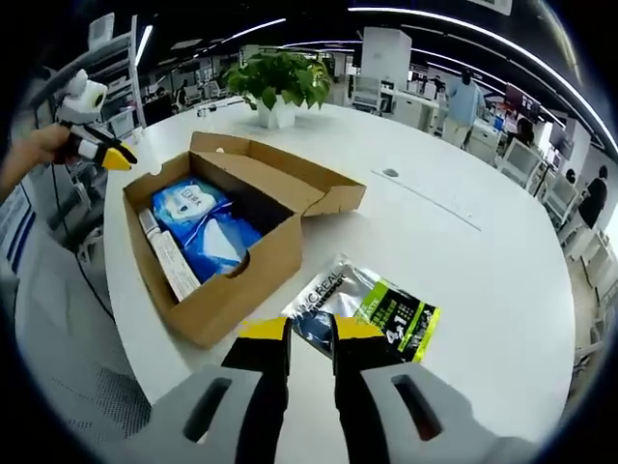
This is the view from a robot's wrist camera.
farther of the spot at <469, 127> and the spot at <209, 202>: The spot at <469, 127>.
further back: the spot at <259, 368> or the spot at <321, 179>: The spot at <321, 179>.
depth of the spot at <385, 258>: 11 inches.
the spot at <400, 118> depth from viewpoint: 99 inches.
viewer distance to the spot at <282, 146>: 21 inches.
